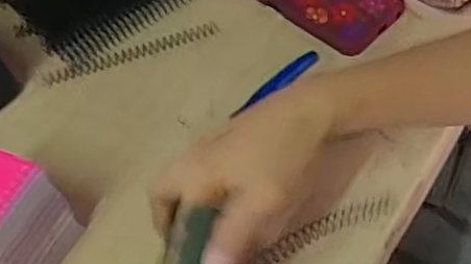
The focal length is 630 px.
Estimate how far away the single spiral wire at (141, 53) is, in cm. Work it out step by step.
Endpoints: (45, 78), (218, 27)
True size ≈ 15.5 cm
Apparent size = √((218 − 45)² + (78 − 27)²) = 180 px
Depth = focal length × true size ÷ apparent size = 630 × 15.5 ÷ 180 = 54.2 cm
